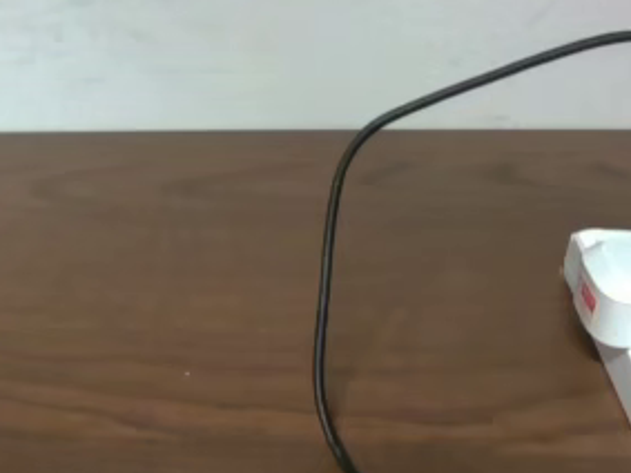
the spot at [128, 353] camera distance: 36.4 cm
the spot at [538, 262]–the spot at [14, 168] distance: 39.7 cm
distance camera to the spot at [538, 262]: 42.9 cm
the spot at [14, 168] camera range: 56.4 cm
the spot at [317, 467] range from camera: 29.7 cm
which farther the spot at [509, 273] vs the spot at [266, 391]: The spot at [509, 273]
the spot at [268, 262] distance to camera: 43.6 cm
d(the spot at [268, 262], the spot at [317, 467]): 16.4 cm
